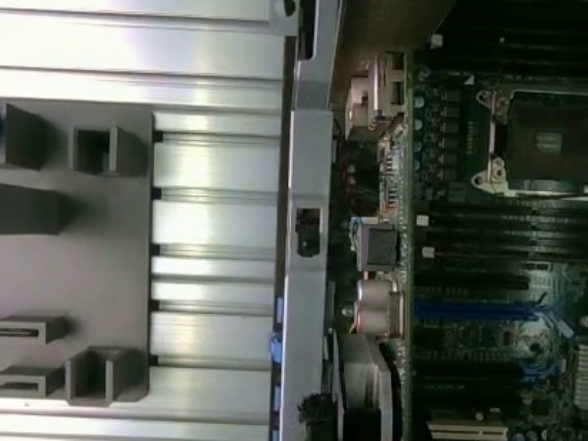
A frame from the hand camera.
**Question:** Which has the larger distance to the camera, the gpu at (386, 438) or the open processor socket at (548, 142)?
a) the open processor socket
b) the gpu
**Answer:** a

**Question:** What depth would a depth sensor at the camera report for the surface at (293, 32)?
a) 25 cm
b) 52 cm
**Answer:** a

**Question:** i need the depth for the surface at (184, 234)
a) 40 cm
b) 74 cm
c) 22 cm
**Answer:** a

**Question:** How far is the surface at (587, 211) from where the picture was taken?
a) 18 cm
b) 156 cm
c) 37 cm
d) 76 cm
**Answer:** c

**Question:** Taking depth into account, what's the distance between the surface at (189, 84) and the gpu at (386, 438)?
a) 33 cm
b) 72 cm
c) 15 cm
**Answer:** a

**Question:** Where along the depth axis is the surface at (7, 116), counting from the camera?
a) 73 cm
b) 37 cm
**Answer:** b

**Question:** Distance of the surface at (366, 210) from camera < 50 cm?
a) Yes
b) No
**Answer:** a

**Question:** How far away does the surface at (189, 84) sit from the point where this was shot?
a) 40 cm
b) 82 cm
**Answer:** a

